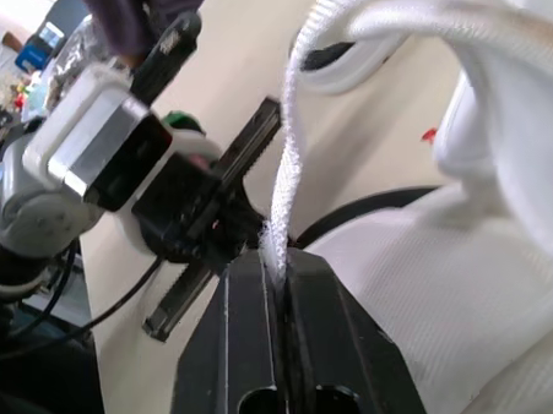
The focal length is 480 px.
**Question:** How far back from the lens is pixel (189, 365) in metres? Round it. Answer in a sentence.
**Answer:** The distance from the camera to pixel (189, 365) comes out to 0.06 meters.

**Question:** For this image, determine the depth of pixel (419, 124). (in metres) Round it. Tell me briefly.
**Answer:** The distance from the camera to pixel (419, 124) is 0.23 meters.

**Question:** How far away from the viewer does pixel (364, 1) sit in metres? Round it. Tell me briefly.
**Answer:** Judging by eye, pixel (364, 1) is 0.08 meters from the camera.

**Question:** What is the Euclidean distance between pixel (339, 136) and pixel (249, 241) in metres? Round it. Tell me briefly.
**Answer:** Straight-line distance, pixel (339, 136) to pixel (249, 241): 0.10 meters.

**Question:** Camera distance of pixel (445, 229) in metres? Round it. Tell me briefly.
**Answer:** The depth of pixel (445, 229) is 0.15 meters.

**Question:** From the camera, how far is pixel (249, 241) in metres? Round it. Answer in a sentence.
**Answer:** Relative to the camera, pixel (249, 241) sits at a depth of 0.21 meters.

